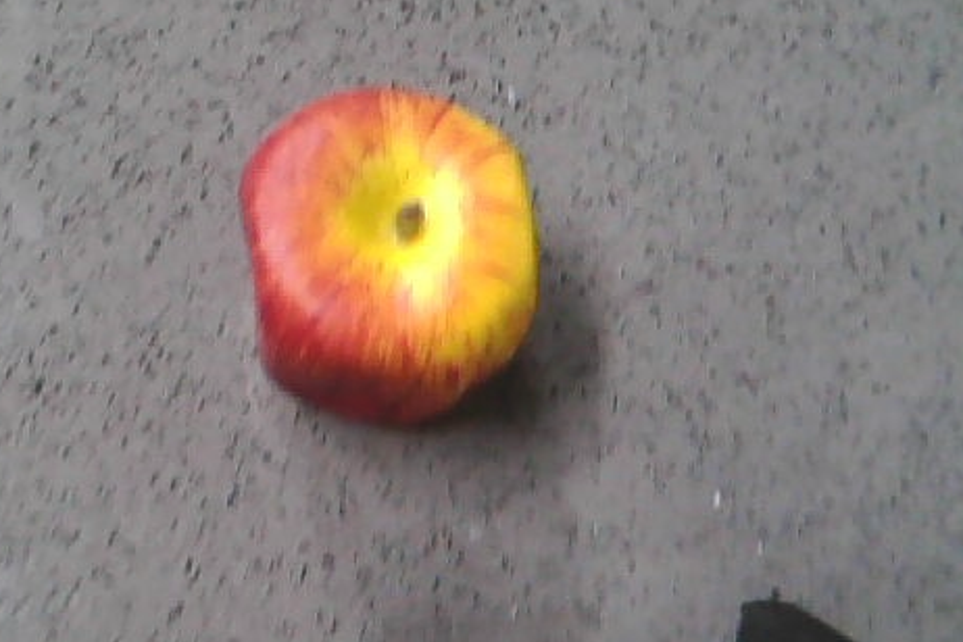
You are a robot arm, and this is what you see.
- the apple @ <390, 221> width across: 6 centimeters
